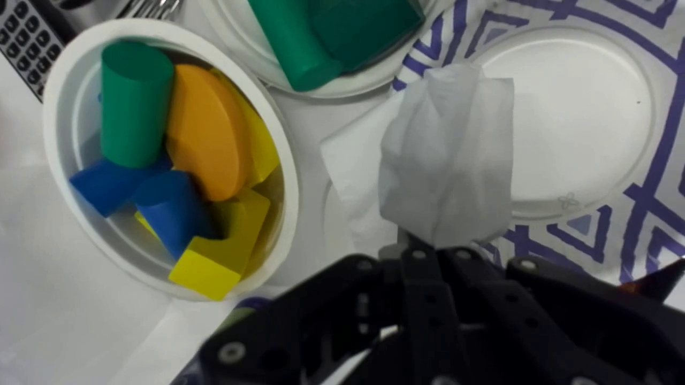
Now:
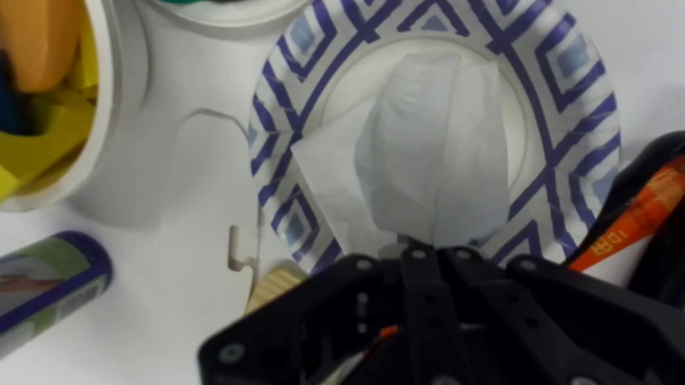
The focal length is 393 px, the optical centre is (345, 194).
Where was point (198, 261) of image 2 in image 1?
hidden
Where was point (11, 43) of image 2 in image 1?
[197, 164]
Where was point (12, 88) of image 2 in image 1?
[203, 199]
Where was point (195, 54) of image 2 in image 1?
[329, 123]
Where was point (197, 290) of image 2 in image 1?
hidden
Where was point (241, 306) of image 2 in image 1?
hidden
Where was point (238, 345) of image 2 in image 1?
on the gripper
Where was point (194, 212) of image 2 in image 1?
hidden
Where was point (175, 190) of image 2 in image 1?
[335, 242]
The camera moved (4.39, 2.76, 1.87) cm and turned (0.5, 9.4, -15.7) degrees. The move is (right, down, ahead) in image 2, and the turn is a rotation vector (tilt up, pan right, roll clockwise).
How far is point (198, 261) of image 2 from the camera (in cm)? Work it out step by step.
Same point in image 1: hidden, so can't triangulate
Depth by eye: about 24.2 cm
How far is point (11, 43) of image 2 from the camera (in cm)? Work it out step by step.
Same point in image 1: (197, 164)
Lens distortion: small
Without the rotation = (197, 164) rotated by (-0.5, -9.4, 15.7) degrees = (134, 114)
Shift in x = 134 - 11 = 123 px
Pixels from centre = 134 - 345 = -211 px
Depth = (focal length * move right - pixels from centre * move ahead) / shift = (393 * 4.39 - (-211) * 1.87) / 123 = (1725.27 - (-394.57)) / 123 = 2119.84 / 123 = 17.2 cm
